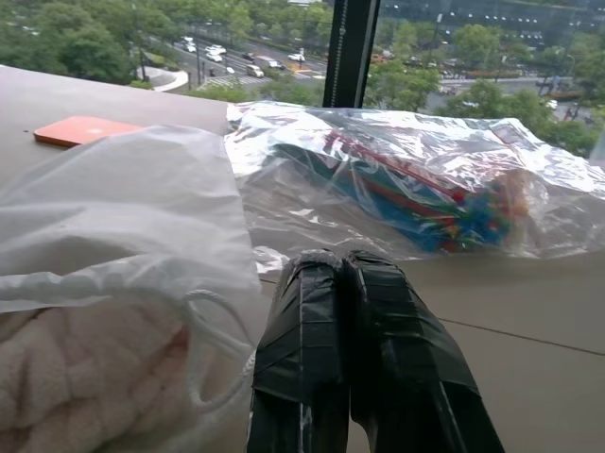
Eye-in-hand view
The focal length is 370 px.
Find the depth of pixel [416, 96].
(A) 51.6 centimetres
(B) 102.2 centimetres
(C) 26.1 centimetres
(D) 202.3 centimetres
(B)
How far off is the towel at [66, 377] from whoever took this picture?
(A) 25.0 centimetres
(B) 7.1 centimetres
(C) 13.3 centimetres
(C)
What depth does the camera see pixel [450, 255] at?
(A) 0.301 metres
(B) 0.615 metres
(A)
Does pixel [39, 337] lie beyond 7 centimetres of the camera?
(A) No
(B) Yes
(B)
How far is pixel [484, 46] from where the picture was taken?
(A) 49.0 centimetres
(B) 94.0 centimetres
(B)
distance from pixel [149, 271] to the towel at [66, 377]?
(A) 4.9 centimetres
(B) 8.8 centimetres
(A)
